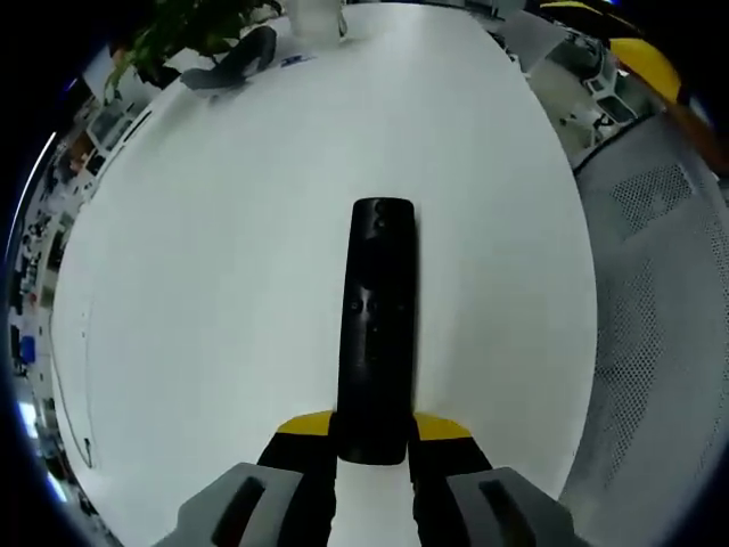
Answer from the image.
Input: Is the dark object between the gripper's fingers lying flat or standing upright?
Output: Lying flat
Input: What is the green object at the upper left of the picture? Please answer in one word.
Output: Plant
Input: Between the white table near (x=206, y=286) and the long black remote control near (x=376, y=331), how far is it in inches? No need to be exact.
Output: 5 inches.
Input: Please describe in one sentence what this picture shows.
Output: A wide-angle view shows a gripper with yellow-tipped fingers at one end of a black remote control on a white table, with a plant and a cluttered room in the background.
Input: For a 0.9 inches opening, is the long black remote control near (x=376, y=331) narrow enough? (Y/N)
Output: N.
